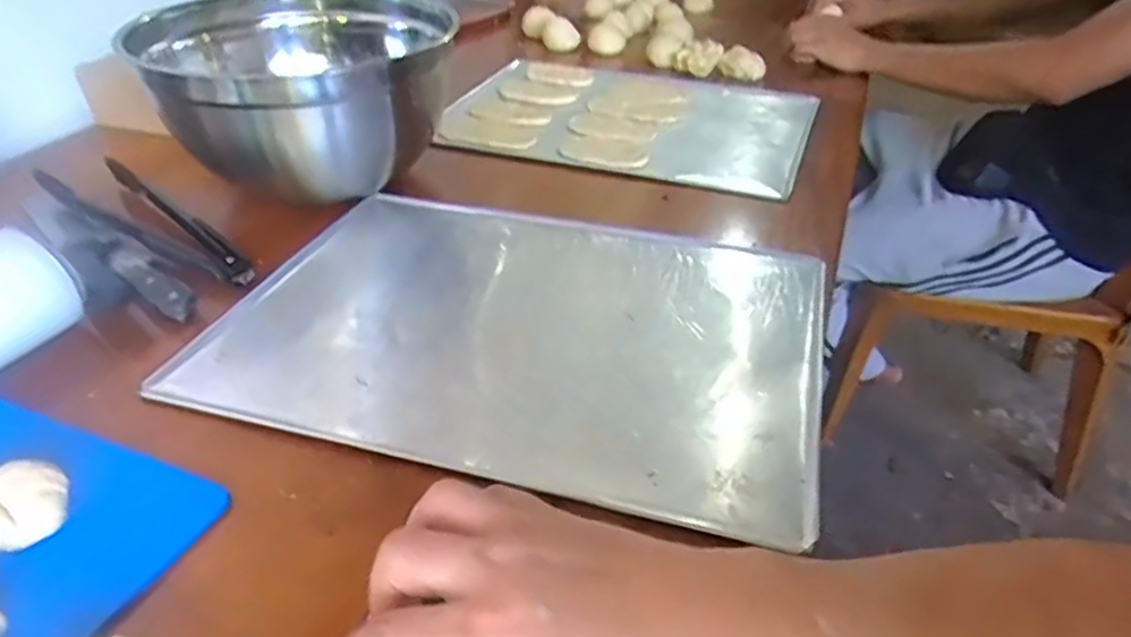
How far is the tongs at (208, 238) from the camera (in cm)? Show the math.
Edge pixels: (36, 170), (250, 282)
Real size ~ 22.5 cm
Size in the image = sqrt((250 - 36)**2 + (282 - 170)**2) = 242 px
Focal length ~ 710 px
Depth = focal length * real size / size in the image = 710 * 22.5 / 242 = 66.0 cm
